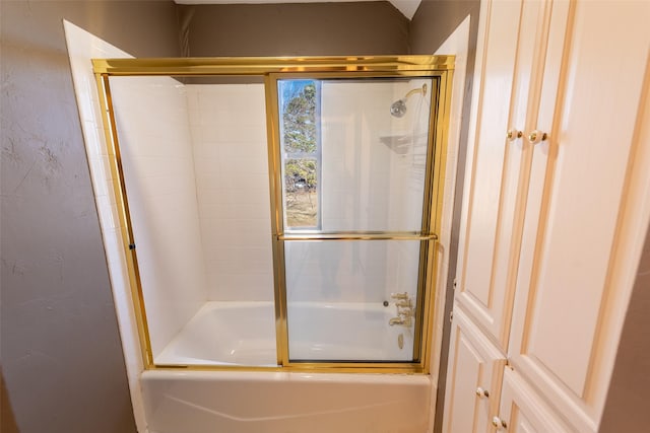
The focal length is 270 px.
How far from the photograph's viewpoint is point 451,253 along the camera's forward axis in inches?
47.5

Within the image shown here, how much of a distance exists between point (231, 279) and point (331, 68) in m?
1.82

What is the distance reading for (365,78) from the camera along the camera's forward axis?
1351mm

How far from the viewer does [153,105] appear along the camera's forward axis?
1.69 m

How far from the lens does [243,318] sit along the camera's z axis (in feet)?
7.54

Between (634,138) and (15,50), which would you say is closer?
(634,138)

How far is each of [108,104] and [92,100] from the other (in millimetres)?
74

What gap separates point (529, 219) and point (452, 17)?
105cm

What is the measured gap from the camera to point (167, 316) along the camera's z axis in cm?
179

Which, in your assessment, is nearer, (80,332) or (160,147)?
(80,332)

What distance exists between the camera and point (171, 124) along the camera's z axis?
6.17 ft

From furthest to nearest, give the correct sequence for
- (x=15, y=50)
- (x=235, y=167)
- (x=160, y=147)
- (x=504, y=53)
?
1. (x=235, y=167)
2. (x=160, y=147)
3. (x=15, y=50)
4. (x=504, y=53)

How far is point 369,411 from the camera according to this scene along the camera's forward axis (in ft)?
4.75

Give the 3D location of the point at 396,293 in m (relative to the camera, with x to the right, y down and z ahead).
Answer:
(0.49, 0.53, 1.89)

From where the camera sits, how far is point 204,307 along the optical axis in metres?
2.27

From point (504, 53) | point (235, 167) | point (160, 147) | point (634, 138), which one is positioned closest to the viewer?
point (634, 138)

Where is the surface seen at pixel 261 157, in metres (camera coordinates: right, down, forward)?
(-0.50, -0.46, 2.15)

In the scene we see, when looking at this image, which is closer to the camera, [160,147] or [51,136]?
[51,136]

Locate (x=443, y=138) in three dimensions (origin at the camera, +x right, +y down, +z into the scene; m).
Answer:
(0.55, -0.36, 1.26)

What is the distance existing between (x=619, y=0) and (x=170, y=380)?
6.78ft

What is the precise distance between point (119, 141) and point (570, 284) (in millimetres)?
1787

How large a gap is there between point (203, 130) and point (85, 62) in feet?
3.18

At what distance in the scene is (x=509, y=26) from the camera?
71cm
